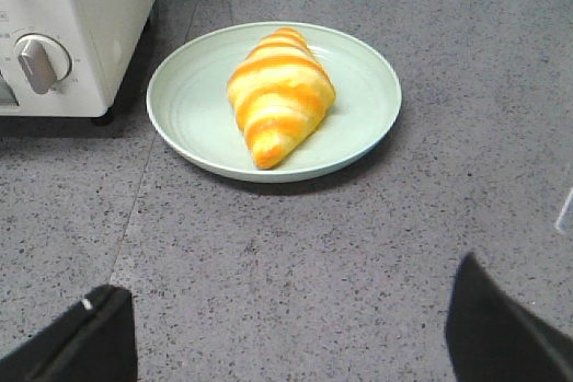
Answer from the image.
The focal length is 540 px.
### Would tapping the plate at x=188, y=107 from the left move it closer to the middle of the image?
Yes

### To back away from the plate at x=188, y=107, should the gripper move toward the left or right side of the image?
Right

